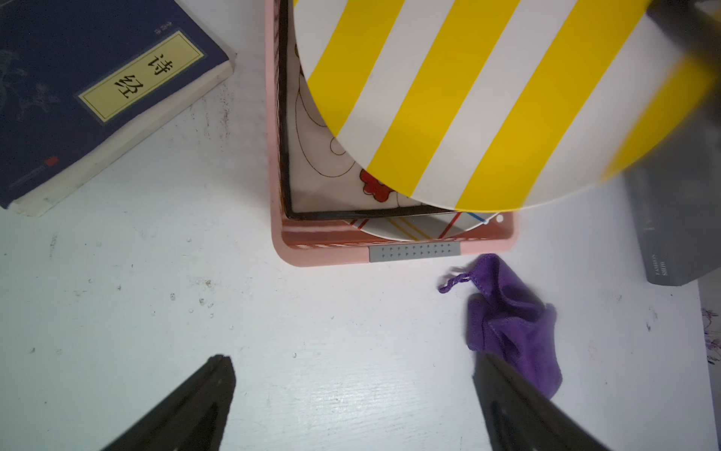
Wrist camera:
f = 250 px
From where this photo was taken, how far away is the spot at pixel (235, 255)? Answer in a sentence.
The camera is 226 millimeters from the spot at pixel (235, 255).
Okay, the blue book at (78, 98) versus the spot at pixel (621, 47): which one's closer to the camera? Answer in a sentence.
The spot at pixel (621, 47) sits closer.
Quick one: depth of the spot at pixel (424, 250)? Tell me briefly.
Roughly 200 millimeters.
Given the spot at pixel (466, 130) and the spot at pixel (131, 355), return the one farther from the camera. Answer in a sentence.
I'd go with the spot at pixel (131, 355).
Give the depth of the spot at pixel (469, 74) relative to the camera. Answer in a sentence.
It's roughly 154 millimeters from the lens.
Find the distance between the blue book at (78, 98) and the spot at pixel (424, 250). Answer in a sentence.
The distance is about 287 millimeters.
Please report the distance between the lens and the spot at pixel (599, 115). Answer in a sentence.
I'd say 142 millimeters.
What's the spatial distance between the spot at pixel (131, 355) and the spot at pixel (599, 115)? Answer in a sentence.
It comes to 354 millimeters.
